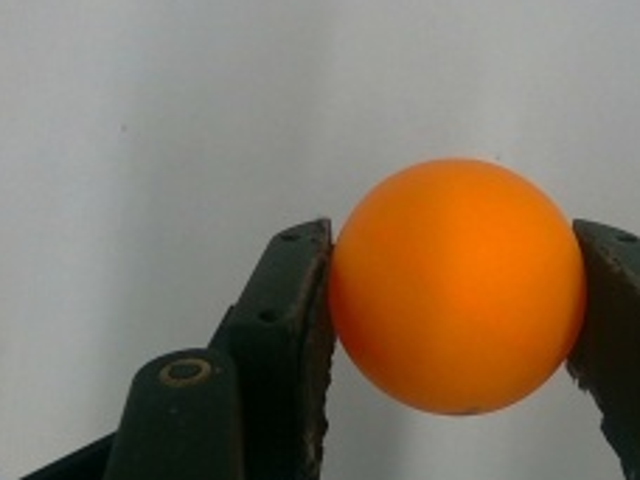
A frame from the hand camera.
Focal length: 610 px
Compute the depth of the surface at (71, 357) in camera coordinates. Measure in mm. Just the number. 226
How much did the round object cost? I can't tell its price from the photo.
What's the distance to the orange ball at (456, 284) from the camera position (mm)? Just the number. 72
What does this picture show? A smooth orange ball is held between the two dark jaws of a gripper, in front of a plain pale grey background.
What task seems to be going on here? The gripper seems to be picking up or holding a ball.
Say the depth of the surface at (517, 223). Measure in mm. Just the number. 76
